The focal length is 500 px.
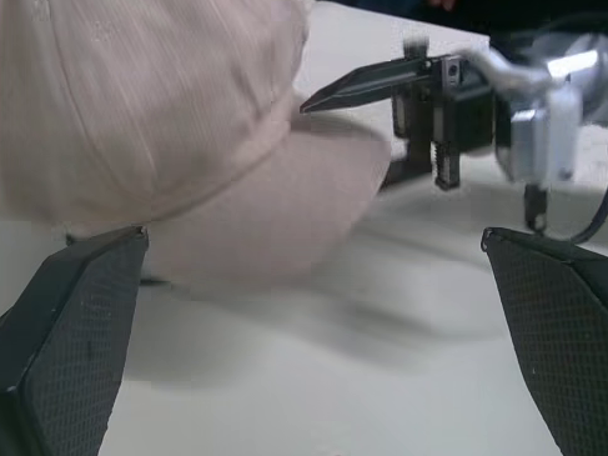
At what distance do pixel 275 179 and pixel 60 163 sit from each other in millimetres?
87

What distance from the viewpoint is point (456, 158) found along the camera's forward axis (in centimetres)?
26.3

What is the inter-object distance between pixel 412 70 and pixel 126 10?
15.1cm

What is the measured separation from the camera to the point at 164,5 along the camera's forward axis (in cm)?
16.6

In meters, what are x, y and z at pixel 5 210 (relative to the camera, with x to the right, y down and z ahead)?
(-0.110, -0.006, 0.174)

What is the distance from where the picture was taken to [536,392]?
0.088 m

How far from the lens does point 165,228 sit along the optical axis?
0.660 ft

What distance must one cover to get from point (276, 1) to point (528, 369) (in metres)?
0.174

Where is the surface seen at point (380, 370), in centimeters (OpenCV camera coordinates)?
(4.1, 7.8, 27.8)

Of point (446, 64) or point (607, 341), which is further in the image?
point (446, 64)

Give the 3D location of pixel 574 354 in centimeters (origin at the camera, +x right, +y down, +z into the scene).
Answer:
(4.0, 1.9, 7.6)

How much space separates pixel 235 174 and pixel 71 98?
0.232 feet

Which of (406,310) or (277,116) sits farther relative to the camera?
(406,310)

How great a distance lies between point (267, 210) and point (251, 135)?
1.27 inches

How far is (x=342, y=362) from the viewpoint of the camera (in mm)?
278

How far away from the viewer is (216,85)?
0.177 metres

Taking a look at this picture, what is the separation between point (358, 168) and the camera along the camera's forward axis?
9.45 inches

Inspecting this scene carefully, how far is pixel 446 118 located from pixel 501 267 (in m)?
0.167

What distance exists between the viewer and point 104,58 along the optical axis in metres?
0.157

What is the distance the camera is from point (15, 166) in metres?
0.165

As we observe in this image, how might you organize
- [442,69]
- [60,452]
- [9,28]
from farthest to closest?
[442,69] → [9,28] → [60,452]

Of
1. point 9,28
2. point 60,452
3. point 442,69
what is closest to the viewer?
point 60,452

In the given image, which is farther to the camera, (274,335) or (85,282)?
(274,335)
